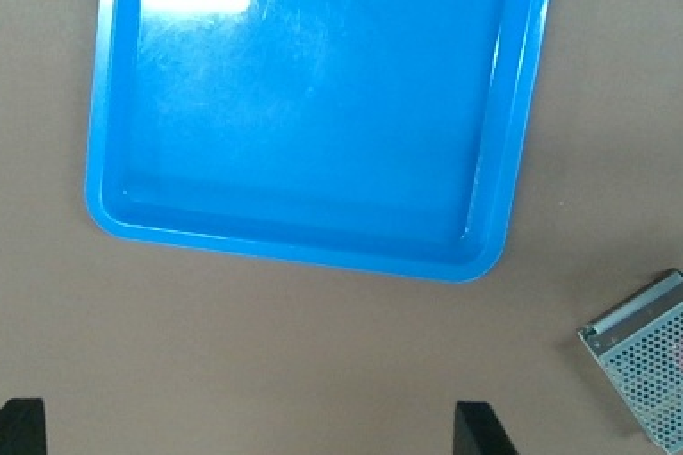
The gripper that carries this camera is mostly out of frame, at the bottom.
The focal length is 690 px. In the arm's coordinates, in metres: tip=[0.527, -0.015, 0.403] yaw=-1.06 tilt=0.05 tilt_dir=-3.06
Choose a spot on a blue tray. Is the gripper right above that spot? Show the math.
Blue tray: pixel (123, 82)
Spot straight below the gripper: (291, 185)
Gap right in the image ≈ -0.130 m
Gap up in the image ≈ 0.085 m
Image right, in the arm's axes = (cos(yaw), sin(yaw)) = (cos(-1.06), sin(-1.06)) = (0.489, -0.872)
Image up, in the arm's axes = (-sin(yaw), cos(yaw)) = (0.872, 0.489)
Move = gap right × image right + gap up × image up = -0.130 × (0.489, -0.872) + 0.085 × (0.872, 0.489) = (0.011, 0.155) m
New position = tip + move = (0.527, -0.015) + (0.011, 0.155) = (0.538, 0.140) m
Distance to move = √(0.011² + 0.155²) = 0.155 m
Lined up (within 0.02 m)? 0.155 ≥ 0.02, so no
